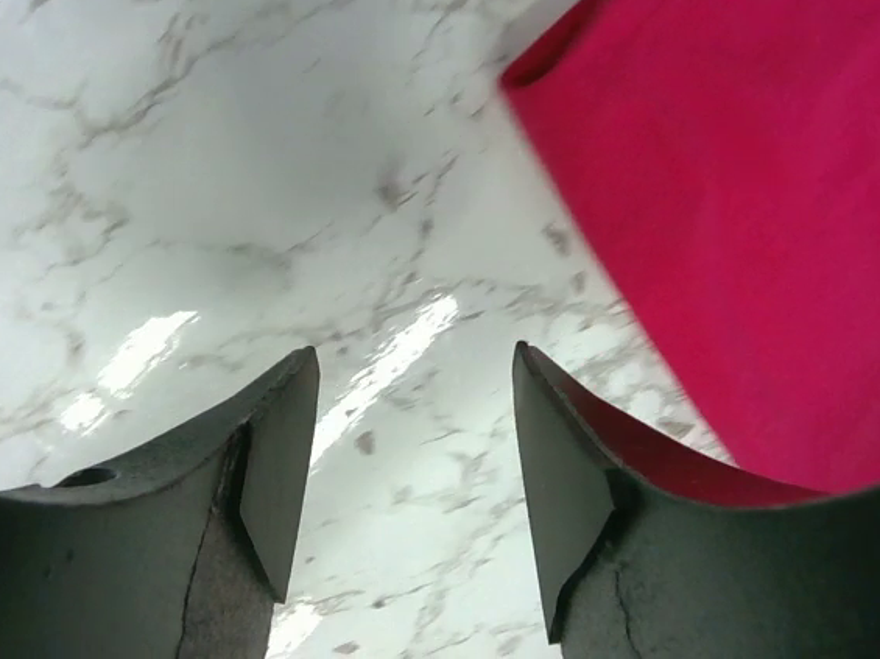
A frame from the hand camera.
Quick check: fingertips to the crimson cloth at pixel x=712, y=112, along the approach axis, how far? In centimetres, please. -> 9.1 cm
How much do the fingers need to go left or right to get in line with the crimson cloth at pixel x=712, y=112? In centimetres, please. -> Right by 9.9 cm
